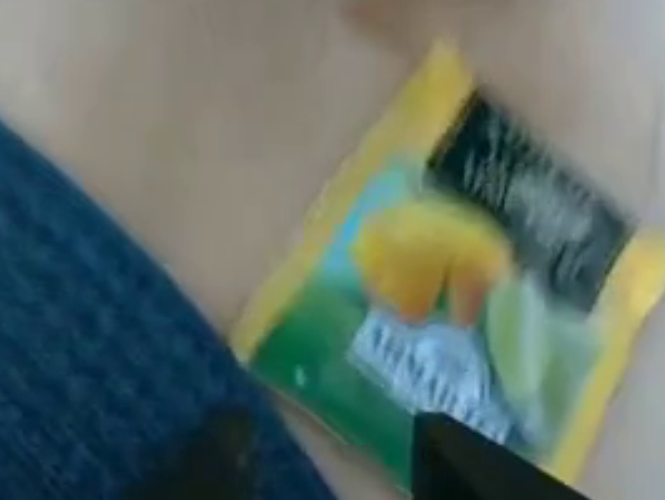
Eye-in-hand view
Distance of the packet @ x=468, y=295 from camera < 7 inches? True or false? true
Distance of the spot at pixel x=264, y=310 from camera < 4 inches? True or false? false
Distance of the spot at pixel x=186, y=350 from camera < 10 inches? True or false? true
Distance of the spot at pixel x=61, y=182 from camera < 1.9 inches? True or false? false
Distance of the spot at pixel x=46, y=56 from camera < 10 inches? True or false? true
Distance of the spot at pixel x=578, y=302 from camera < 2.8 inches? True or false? false
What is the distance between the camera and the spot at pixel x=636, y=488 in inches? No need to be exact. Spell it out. six inches
